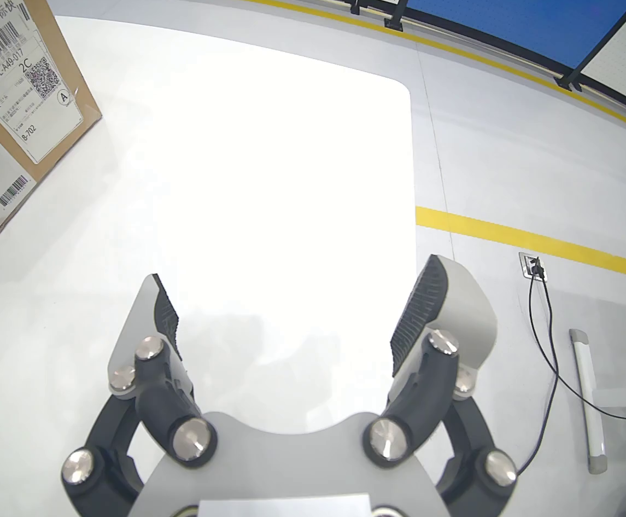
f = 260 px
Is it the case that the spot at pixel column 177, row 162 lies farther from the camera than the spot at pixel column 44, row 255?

yes

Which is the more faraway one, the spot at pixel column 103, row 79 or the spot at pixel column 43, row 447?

spot at pixel column 103, row 79

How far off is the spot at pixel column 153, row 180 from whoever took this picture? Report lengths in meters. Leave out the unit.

0.260

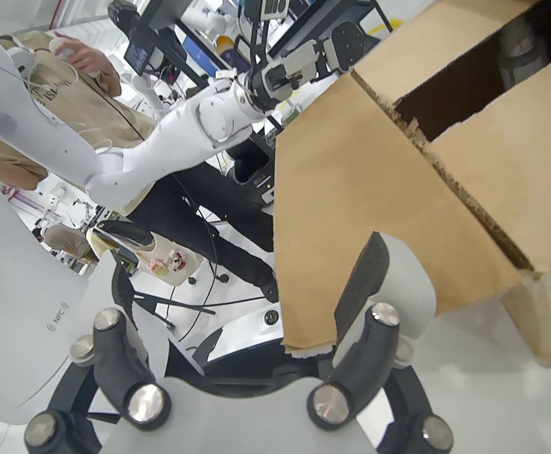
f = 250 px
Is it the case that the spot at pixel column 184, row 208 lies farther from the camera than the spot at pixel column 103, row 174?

yes

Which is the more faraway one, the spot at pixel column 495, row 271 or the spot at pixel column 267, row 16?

spot at pixel column 267, row 16

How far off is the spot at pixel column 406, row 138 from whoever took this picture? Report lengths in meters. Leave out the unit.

0.178

